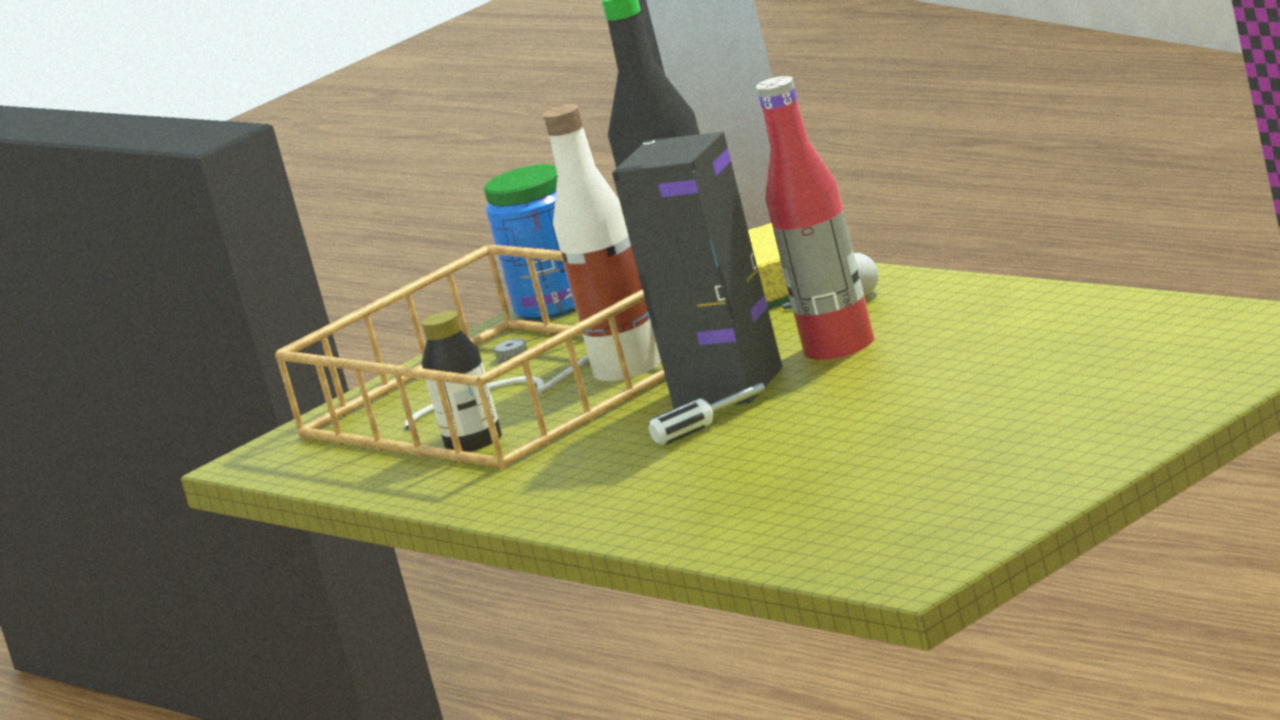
Give the depth of the bottle at (x=811, y=233) relative to the camera. Use feet. A rough figure will do. 11
Order the spot at pixel (x=1236, y=486) and the screwdriver at (x=693, y=416) by distance to the camera: which is closest? screwdriver at (x=693, y=416)
Between the spot at pixel (x=389, y=369) and the jar at (x=530, y=228), what's the distance? Use feet. A rough figure will do. 1
Need depth of the spot at pixel (x=368, y=265) from the camera. Use feet. A rough figure will do. 24
Which is further into the scene, the jar at (x=530, y=228) or the spot at pixel (x=179, y=328)? spot at pixel (x=179, y=328)
From where the camera is, is the spot at pixel (x=404, y=289) the more distant one compared to the spot at pixel (x=618, y=566)? Reply YES or NO. YES.
what depth is the spot at pixel (x=389, y=369) at
Use feet. A rough figure will do. 11
